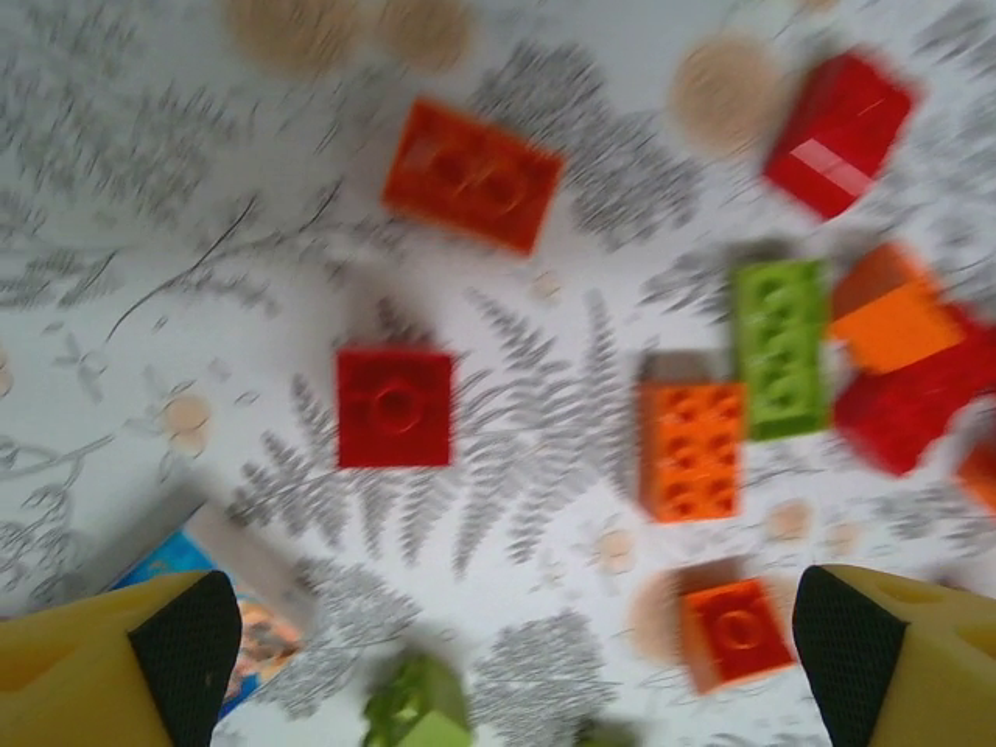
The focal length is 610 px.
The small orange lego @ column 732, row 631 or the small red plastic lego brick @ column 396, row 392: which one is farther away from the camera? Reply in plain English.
The small orange lego.
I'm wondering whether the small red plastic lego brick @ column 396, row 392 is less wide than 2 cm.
No.
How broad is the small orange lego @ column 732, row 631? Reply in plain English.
Around 3.5 cm across.
